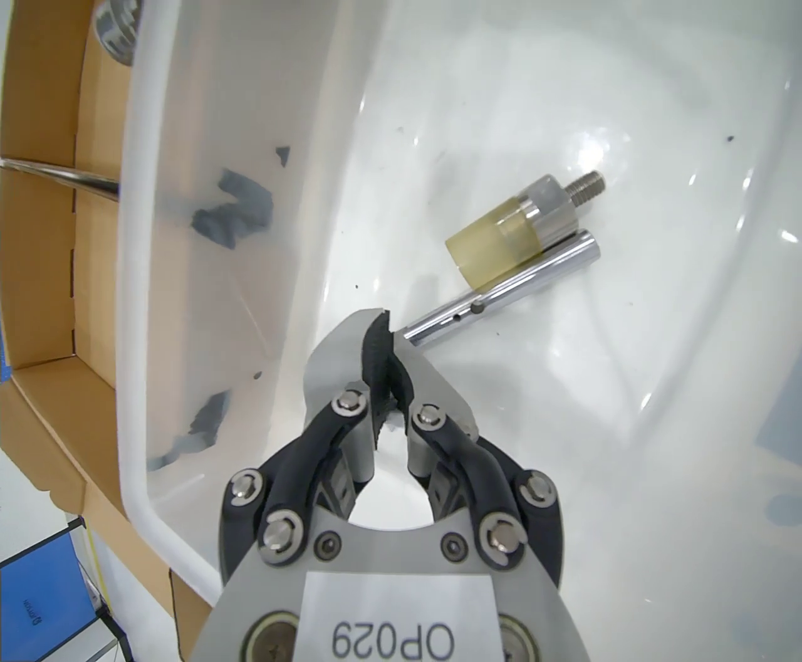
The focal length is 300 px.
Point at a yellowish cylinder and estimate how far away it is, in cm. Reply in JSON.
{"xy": [499, 240], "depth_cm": 12.1}
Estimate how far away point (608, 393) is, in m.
0.129
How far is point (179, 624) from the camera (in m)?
0.183
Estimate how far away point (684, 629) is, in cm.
12.8
